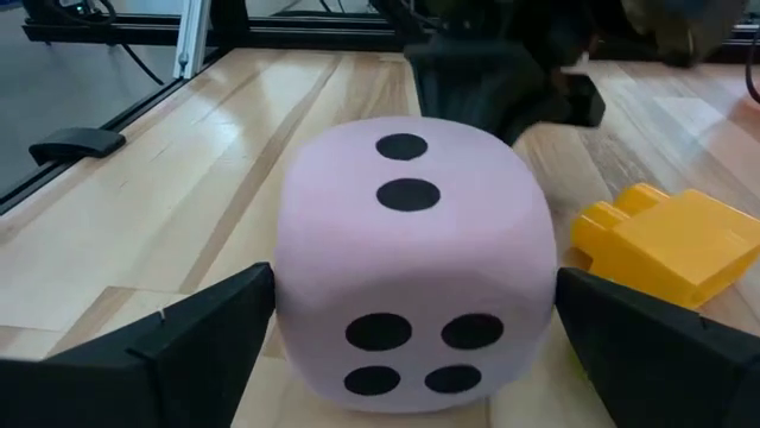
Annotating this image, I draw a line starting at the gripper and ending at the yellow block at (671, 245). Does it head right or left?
Right.
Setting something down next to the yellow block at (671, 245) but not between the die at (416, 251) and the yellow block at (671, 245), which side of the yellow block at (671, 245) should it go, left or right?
Right.
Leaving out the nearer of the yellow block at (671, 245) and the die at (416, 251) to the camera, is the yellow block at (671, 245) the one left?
Yes.
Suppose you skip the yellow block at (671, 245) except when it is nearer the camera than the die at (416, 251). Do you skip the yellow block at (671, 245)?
Yes.
